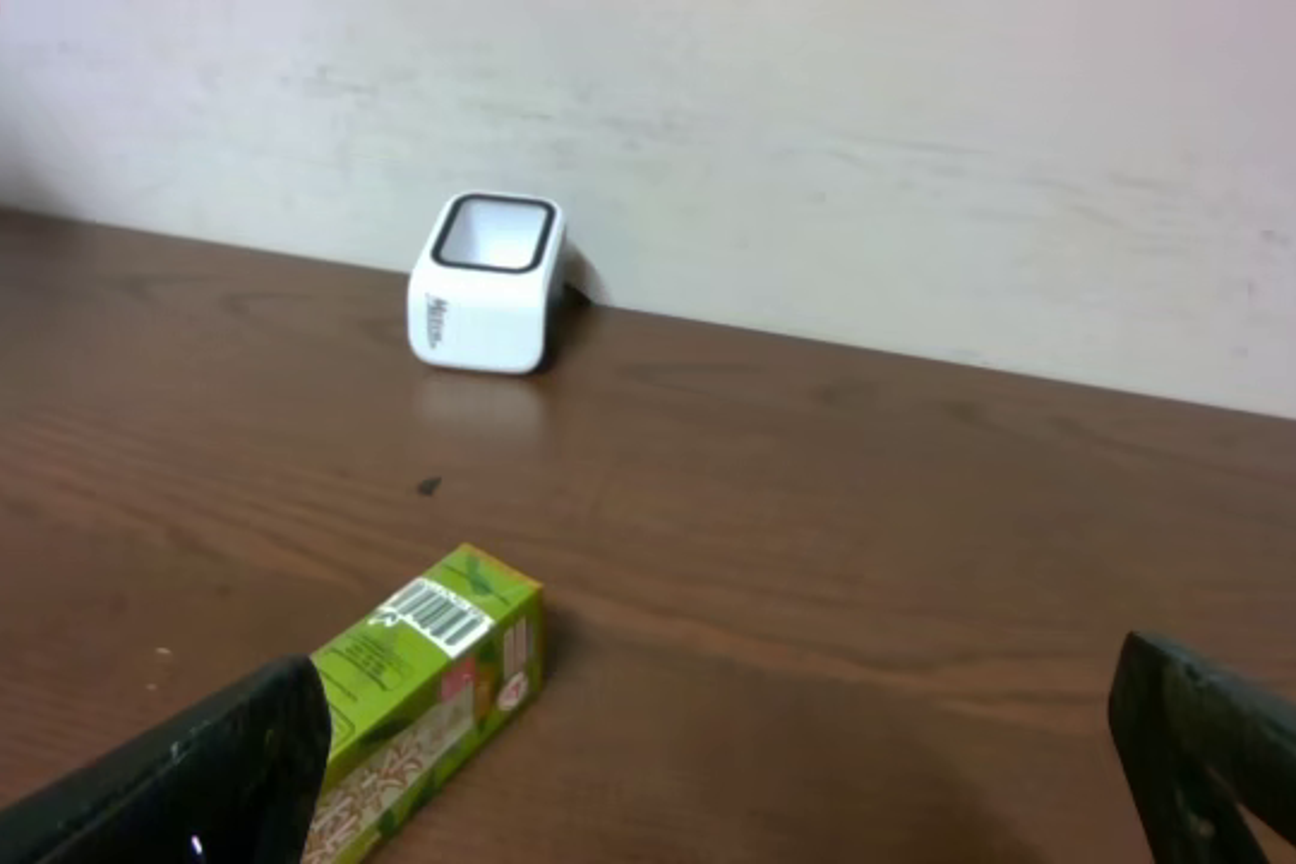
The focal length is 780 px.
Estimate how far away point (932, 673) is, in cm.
32.1
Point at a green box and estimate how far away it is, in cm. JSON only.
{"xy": [430, 668], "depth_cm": 22.5}
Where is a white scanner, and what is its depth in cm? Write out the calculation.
Position in the image: (483, 286)
Endpoints: (412, 273), (560, 290)
Size in pixels = √((560 − 412)² + (290 − 273)²) = 149 px
True size ≈ 8.9 cm
Depth = focal length × true size / size in pixels = 780 × 8.9 / 149 = 46.6 cm
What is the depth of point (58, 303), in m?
0.531
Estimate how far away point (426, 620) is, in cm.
24.1
